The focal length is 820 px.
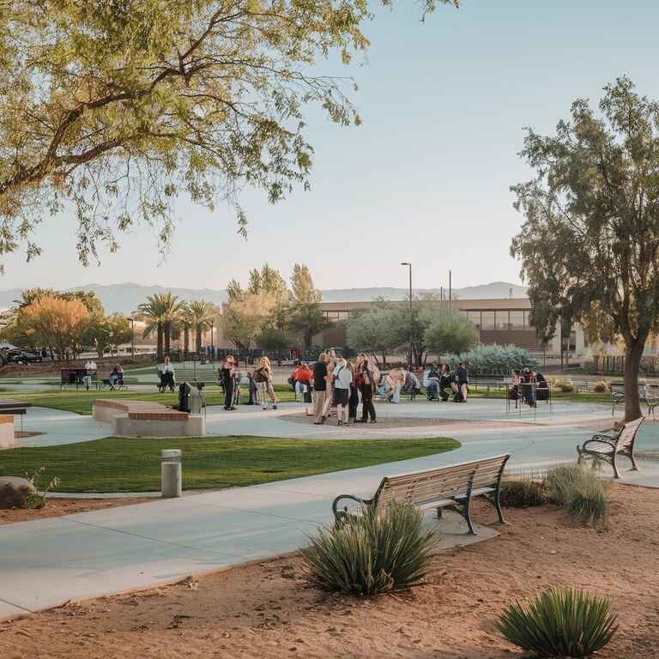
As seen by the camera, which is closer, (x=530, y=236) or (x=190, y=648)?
(x=190, y=648)

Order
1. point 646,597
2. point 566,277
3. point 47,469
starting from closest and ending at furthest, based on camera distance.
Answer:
point 646,597 → point 47,469 → point 566,277

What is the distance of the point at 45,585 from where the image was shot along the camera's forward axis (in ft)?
20.3

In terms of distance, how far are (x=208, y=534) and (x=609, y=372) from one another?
164ft

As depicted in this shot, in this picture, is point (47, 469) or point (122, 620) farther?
point (47, 469)

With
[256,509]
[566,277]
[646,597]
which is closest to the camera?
[646,597]

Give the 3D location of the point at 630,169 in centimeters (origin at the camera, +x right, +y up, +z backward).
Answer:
(668, 355, -1825)

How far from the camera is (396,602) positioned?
5828 millimetres

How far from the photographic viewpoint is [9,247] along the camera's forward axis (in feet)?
38.3

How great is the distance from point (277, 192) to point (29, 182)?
3.17m

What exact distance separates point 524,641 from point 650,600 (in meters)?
1.74

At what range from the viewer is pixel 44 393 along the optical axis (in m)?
34.5

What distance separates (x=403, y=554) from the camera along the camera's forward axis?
6.19 m

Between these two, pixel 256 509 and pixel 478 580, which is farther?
pixel 256 509

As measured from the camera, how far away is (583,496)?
8836 mm

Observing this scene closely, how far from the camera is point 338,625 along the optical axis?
5285 mm

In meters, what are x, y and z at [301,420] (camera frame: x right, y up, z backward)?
(-0.72, -2.35, -21.11)

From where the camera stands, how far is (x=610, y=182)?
18.4m

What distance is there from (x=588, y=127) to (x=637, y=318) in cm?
443

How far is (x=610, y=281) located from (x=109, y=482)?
39.6 ft

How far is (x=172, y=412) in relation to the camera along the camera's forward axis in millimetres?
18062

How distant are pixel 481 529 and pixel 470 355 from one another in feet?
131

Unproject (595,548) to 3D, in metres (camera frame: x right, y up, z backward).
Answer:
(2.46, -2.03, -7.59)
